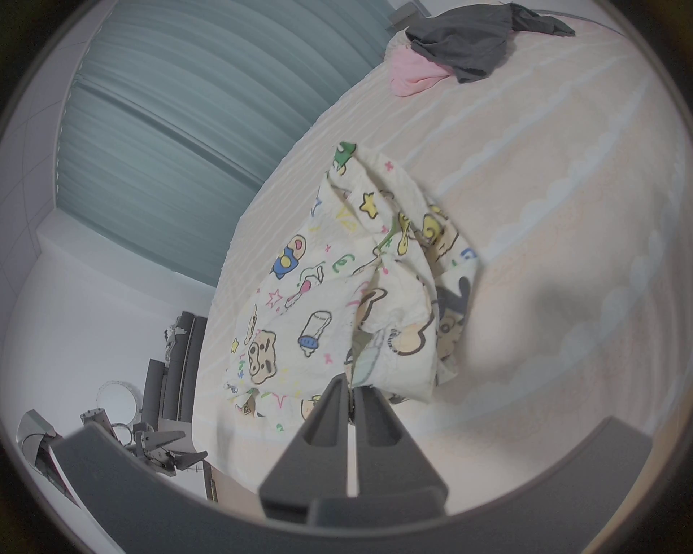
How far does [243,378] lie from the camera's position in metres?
0.16

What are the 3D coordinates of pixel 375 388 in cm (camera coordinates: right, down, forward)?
(1.3, 4.8, 7.4)

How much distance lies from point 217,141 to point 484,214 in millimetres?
1722

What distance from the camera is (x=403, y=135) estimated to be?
8.59 inches

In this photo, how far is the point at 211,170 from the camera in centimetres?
118.1

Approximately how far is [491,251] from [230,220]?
1.95 metres

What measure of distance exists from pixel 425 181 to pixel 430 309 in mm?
140

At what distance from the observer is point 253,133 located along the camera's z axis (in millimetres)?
1082

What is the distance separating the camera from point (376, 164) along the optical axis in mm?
139

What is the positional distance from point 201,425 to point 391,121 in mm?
876

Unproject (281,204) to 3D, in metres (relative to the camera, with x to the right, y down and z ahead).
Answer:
(-0.189, -0.213, 0.509)

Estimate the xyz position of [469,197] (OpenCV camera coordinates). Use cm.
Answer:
(9.9, -6.4, 12.6)

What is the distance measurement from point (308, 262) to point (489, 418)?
0.19m

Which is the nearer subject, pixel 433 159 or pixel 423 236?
pixel 423 236

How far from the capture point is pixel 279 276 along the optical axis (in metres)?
0.21

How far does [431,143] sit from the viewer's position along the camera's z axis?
0.575 ft

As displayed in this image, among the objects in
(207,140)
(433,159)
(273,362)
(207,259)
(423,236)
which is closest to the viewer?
(423,236)

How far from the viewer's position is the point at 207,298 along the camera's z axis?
2.03m

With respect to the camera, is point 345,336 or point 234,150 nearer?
point 345,336

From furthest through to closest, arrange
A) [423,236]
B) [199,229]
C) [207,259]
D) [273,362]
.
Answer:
1. [207,259]
2. [199,229]
3. [273,362]
4. [423,236]

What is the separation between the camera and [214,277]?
80.23 inches

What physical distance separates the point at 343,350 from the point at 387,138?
301mm
